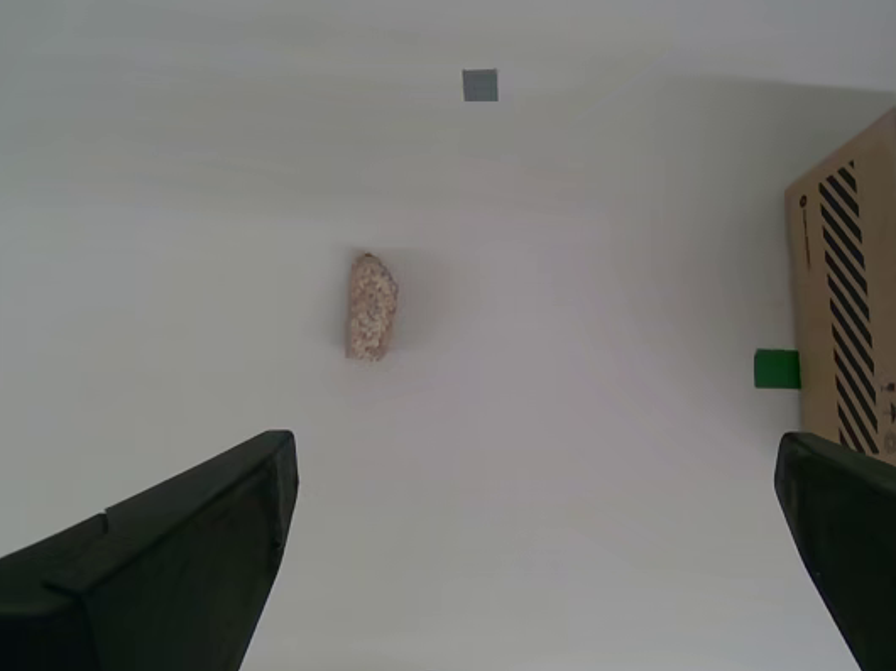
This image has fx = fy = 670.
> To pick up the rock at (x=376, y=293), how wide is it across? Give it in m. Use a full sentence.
The estimated width of the rock at (x=376, y=293) is 0.03 m.
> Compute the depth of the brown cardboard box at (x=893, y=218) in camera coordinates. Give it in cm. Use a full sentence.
The camera is separated from the brown cardboard box at (x=893, y=218) by 33 cm.
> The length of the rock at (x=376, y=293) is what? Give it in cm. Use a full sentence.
Tip to tip, the rock at (x=376, y=293) measures about 6 cm.
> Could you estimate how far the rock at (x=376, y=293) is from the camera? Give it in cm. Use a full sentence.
From the viewpoint of this photo, the rock at (x=376, y=293) is 40 cm away.
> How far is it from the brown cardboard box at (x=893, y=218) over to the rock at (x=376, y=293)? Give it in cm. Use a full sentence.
The brown cardboard box at (x=893, y=218) and the rock at (x=376, y=293) sit about 28 cm from each other.
